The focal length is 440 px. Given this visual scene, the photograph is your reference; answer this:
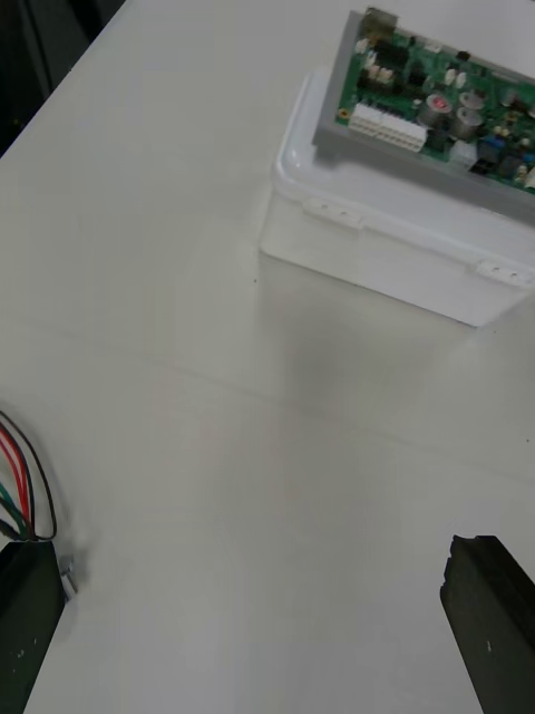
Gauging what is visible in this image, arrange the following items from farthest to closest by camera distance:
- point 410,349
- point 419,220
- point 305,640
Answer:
point 410,349 → point 419,220 → point 305,640

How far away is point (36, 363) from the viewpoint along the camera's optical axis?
0.324 m

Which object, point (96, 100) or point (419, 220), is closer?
point (419, 220)

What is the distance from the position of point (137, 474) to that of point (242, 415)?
88 mm

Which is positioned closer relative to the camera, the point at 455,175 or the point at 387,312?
the point at 455,175

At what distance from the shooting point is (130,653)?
26.4cm

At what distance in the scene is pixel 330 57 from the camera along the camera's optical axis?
0.562 metres

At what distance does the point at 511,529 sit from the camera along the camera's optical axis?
0.347 meters

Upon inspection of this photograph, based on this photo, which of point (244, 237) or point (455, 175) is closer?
point (455, 175)

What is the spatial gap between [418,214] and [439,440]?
185mm

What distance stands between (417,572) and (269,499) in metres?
0.122

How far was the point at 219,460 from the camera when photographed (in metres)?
0.322

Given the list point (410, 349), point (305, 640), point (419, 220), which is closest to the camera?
point (305, 640)

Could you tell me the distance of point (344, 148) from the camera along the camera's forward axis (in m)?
0.294

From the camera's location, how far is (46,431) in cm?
30.6

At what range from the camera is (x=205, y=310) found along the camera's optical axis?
372mm

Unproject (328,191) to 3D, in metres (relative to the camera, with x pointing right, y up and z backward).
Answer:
(0.048, 0.122, -0.324)

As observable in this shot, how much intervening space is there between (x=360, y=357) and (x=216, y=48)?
1.386ft

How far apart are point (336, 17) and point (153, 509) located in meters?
0.677

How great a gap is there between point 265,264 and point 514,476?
0.284 m

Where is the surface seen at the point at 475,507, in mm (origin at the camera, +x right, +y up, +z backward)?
(170, -122, -349)

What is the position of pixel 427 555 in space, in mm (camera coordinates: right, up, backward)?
(123, -150, -325)

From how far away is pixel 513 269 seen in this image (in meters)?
0.338
